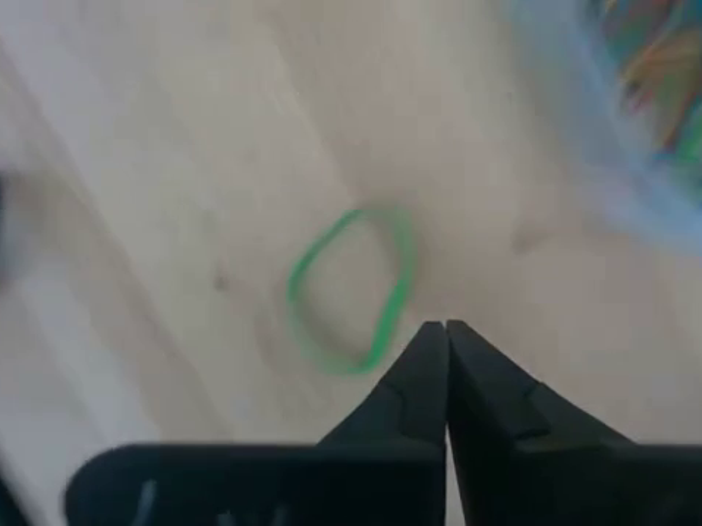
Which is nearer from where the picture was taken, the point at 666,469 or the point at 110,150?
the point at 666,469

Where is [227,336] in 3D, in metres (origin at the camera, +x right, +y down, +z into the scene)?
(-0.049, 0.030, 0.197)

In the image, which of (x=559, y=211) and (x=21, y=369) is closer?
(x=559, y=211)

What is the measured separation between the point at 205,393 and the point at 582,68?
19.8cm

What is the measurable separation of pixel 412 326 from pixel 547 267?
0.06m

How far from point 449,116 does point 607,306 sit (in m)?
0.10

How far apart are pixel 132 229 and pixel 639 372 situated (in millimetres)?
214

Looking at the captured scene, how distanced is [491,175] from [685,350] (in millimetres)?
109

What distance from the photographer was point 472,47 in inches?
7.02

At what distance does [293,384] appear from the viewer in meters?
0.20

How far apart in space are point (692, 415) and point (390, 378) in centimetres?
18.5

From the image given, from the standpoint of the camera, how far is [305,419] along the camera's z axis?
0.652ft

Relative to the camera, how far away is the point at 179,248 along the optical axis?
0.640 ft

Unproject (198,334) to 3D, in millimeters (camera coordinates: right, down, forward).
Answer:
(-61, 29, 198)

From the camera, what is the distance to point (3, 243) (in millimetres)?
200

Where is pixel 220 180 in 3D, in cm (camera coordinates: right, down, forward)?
(-5.1, -3.2, 19.1)

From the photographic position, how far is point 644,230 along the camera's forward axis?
0.18 m

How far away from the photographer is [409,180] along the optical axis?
186 mm

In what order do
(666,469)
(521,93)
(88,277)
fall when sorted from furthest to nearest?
(88,277) > (521,93) > (666,469)

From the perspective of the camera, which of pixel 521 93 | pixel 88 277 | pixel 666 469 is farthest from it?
pixel 88 277

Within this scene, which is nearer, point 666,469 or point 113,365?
point 666,469

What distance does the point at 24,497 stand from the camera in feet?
0.69

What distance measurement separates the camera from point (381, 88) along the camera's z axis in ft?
0.60
